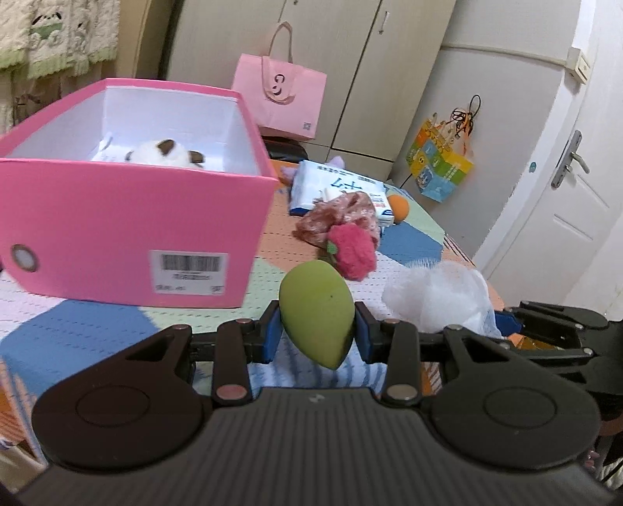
- Would a stick that only spans the distance from the camera to the green egg-shaped sponge be long enough to touch the orange ball located at 403,208 from the camera? Format: JSON
- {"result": "no"}
- Suppose you list the objects from nearest to farthest relative to the camera. Is the orange ball located at 403,208 listed later than the green egg-shaped sponge? Format: JSON
- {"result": "yes"}
- Should someone behind the camera, looking the same way, grab the pink box located at 117,231 with their left or right hand if they want to reach across their body? Format: JSON
- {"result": "right"}
- Assuming grippers parked at each side edge of the image and the closer one picks things up, will the left gripper pick up the pink box located at 117,231? Format: JSON
- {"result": "yes"}
